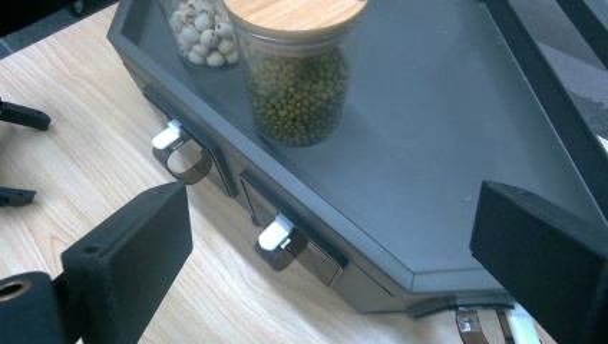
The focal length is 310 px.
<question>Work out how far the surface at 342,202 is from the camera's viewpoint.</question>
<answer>Around 0.174 meters</answer>
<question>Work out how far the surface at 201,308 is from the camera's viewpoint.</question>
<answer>Around 0.256 meters</answer>
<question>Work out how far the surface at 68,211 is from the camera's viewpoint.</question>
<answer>Around 0.298 meters</answer>
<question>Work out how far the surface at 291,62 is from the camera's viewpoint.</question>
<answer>Around 0.137 meters</answer>
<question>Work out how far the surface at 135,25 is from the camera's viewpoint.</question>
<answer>Around 0.236 meters</answer>
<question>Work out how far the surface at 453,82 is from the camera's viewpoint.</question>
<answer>Around 0.219 meters</answer>
